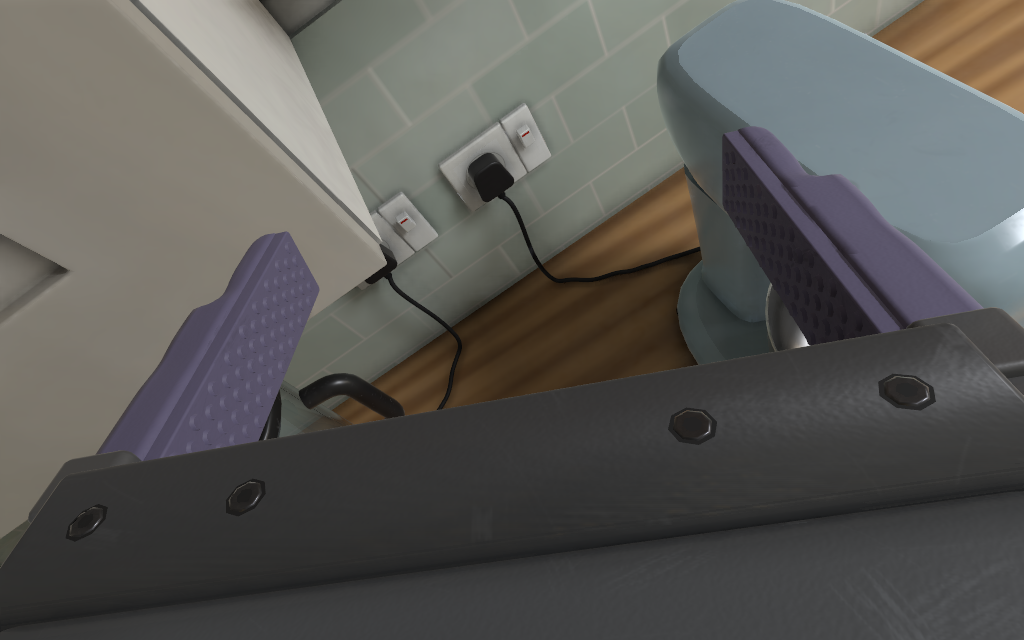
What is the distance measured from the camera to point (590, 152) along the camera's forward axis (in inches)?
29.04

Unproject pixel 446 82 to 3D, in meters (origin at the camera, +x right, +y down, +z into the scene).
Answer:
(-0.067, -0.243, 0.590)

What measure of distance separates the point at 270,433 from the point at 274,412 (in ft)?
0.052

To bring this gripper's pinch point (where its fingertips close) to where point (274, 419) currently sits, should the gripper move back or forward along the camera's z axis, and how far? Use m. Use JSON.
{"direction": "forward", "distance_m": 0.263}

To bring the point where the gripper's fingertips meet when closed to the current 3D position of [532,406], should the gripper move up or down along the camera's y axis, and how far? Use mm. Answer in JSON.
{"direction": "down", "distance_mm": 37}

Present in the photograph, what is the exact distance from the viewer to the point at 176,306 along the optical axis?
277 millimetres

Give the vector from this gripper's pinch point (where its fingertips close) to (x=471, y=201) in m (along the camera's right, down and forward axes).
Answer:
(-0.047, -0.117, 0.550)

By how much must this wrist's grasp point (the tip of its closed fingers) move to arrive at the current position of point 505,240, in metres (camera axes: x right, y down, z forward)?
(-0.007, -0.081, 0.634)

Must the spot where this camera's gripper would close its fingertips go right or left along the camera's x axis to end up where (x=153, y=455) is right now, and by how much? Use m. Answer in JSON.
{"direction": "left", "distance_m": 0.057}

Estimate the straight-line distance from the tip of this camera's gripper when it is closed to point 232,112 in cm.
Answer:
14.6

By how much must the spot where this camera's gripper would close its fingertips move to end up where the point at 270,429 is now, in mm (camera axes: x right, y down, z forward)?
(-168, 104, 257)

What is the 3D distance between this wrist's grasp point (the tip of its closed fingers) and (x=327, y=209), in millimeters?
153

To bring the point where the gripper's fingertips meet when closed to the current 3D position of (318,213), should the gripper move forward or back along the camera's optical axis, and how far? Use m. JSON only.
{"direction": "forward", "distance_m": 0.123}

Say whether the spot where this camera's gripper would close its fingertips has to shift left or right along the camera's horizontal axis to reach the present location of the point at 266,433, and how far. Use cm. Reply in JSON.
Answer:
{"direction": "left", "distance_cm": 17.0}

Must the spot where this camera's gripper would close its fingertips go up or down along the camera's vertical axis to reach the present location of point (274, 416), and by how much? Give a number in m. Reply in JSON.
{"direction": "down", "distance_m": 0.096}

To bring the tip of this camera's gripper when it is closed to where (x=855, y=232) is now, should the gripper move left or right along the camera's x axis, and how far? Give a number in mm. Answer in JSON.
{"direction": "right", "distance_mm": 60}

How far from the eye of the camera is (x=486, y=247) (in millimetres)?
778

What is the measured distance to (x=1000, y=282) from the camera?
0.292 meters
